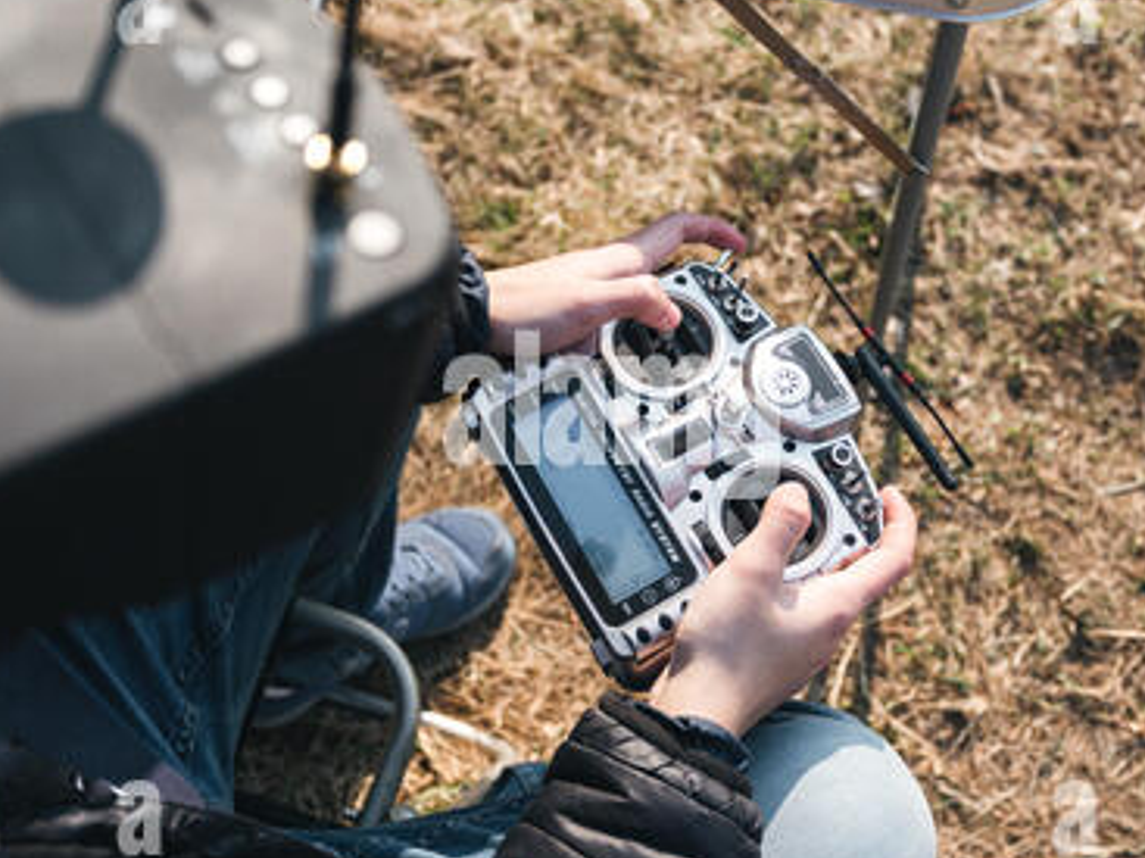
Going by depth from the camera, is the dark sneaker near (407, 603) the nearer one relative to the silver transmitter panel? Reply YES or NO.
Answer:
NO.
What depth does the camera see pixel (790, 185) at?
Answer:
Approx. 1435 millimeters.
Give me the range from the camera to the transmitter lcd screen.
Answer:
Approx. 982 millimeters.
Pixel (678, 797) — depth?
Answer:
Approx. 878 millimeters.
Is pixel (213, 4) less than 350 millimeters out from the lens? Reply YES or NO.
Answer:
NO.
